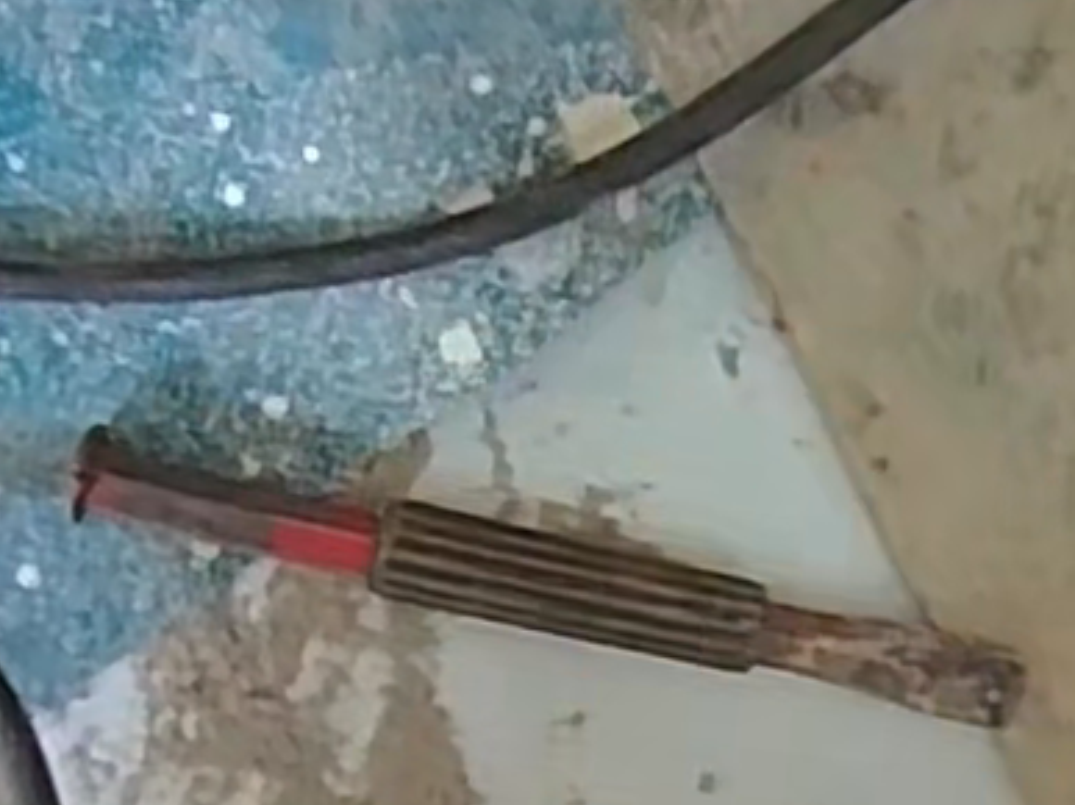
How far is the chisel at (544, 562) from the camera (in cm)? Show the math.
Endpoints: (72, 472), (1022, 687)
Actual size ≈ 21.2 cm
Size in pixels = √((1022 - 72)² + (687 - 472)²) = 974 px
Focal length ≈ 1790 px
Distance = focal length · actual size / size in pixels = 1790 · 21.2 / 974 = 39.0 cm
